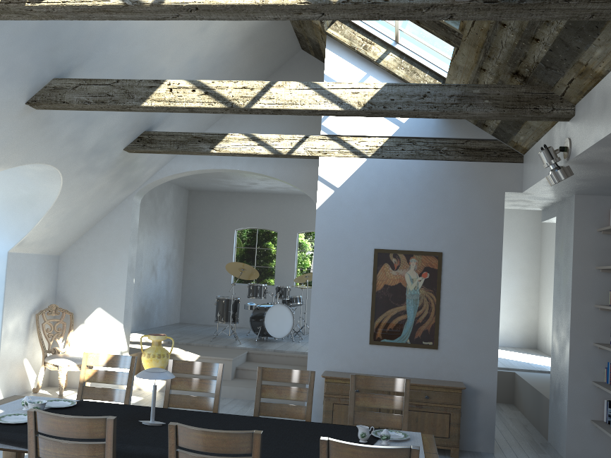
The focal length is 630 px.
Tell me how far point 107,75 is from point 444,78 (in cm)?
350

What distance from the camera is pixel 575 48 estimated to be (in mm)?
4021

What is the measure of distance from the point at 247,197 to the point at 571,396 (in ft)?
28.5

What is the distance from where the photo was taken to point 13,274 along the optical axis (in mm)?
7734

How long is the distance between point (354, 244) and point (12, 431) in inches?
161

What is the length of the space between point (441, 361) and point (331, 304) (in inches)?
52.1

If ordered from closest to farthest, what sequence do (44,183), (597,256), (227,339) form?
(597,256), (44,183), (227,339)

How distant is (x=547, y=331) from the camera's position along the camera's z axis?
11820 millimetres

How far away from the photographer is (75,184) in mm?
7353

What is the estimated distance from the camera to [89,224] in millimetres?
8584

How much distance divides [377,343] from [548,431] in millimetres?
2325

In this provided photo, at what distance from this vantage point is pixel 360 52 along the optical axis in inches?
275

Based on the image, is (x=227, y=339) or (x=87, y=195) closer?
(x=87, y=195)

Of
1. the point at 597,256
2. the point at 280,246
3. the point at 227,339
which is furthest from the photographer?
the point at 280,246

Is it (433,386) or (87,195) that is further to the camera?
(87,195)

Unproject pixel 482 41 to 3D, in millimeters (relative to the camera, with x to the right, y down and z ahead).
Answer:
(1346, -1428, 4781)

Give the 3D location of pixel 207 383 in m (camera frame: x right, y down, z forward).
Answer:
(-0.79, 1.25, 5.04)

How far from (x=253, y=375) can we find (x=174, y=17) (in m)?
6.74

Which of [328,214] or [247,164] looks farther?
[247,164]

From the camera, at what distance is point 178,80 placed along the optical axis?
5.28 metres

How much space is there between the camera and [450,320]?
6.71m

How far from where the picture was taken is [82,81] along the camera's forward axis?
541 cm

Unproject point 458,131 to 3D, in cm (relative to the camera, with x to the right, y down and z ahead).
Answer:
(168, -106, 685)
